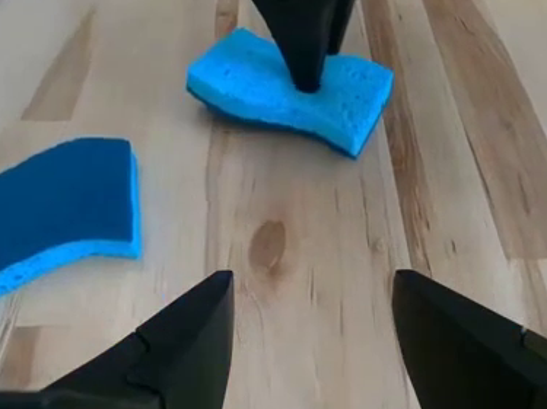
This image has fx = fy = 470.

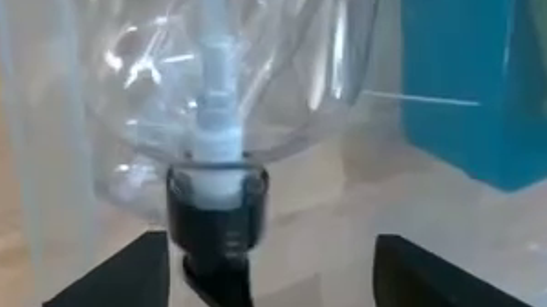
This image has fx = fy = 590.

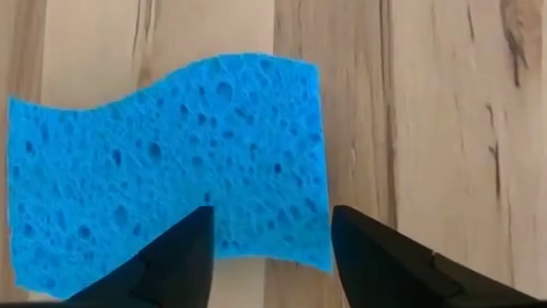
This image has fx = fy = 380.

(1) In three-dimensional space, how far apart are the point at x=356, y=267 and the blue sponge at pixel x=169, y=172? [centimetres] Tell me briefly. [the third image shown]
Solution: Looks like 5.9 cm.
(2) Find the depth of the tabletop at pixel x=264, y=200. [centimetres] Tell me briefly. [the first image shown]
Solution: 24.1 cm.
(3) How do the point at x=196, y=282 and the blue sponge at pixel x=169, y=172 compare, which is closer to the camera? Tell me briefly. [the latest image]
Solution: The point at x=196, y=282 is closer.
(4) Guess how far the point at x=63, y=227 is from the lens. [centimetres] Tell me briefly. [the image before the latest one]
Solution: It's 25.2 cm away.
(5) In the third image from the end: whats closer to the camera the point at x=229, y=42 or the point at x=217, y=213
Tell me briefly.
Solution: The point at x=217, y=213.
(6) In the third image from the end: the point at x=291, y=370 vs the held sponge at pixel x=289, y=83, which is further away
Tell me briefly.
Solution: The held sponge at pixel x=289, y=83 is more distant.
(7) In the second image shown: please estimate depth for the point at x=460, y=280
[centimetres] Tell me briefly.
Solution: Approximately 8.7 cm.
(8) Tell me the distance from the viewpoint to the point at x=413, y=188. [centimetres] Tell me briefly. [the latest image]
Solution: Its depth is about 12.7 cm.
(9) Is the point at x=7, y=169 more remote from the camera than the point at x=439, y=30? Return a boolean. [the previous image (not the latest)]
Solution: False
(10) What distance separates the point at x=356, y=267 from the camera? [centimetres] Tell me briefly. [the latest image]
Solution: I'd estimate 8.9 cm.
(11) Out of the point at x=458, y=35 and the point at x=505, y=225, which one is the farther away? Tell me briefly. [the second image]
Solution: That's the point at x=505, y=225.
